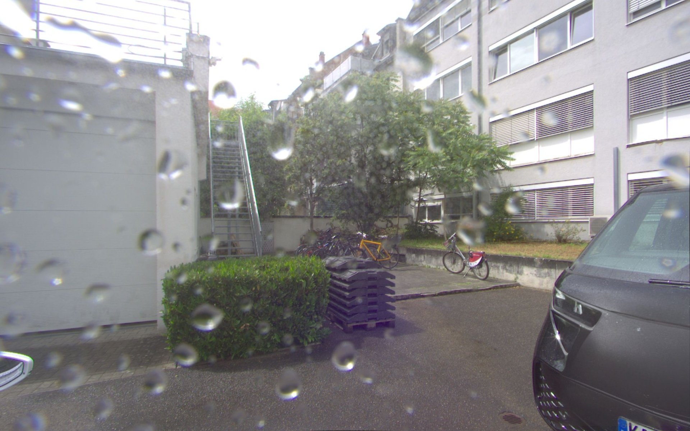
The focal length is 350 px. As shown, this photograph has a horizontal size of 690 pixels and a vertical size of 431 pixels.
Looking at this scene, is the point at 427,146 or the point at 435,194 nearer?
the point at 427,146

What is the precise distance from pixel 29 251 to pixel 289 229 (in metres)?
12.5

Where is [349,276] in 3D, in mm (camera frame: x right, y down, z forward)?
(55, 755, 5067)

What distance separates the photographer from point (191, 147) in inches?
225

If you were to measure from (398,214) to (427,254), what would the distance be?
6.53 metres

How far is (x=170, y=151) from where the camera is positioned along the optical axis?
562cm

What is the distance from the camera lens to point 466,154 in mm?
11887

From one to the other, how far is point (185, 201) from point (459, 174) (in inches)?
367

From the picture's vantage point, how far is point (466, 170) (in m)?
12.1

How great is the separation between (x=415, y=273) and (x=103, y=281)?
7376 millimetres

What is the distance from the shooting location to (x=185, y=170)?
5.69 metres

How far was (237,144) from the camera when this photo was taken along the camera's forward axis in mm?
13666

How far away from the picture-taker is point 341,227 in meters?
18.8

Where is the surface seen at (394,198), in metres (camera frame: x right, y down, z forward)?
(1.91, -0.88, 13.88)

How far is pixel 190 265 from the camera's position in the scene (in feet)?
16.4

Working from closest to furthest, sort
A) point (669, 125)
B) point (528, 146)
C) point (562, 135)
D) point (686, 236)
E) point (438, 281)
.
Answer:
point (686, 236) < point (438, 281) < point (669, 125) < point (562, 135) < point (528, 146)

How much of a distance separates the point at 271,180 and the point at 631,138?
14.1 m

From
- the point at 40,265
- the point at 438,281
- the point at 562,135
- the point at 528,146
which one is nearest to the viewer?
the point at 40,265

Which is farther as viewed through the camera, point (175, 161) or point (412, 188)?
point (412, 188)

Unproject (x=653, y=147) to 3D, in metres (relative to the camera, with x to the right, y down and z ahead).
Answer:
(9.20, -2.14, 10.54)

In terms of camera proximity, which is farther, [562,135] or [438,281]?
[562,135]

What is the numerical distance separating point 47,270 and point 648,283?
7.45 m

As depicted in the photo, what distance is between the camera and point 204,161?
11129mm
